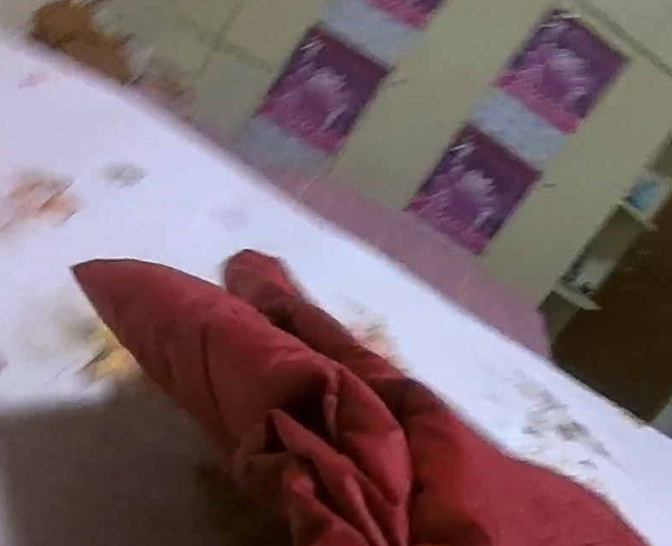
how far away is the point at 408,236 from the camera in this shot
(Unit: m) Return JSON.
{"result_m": 2.058}
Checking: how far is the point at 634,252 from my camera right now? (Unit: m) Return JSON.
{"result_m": 2.949}
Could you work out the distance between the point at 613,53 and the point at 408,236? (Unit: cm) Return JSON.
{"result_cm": 119.2}
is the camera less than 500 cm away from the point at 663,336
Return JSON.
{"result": true}
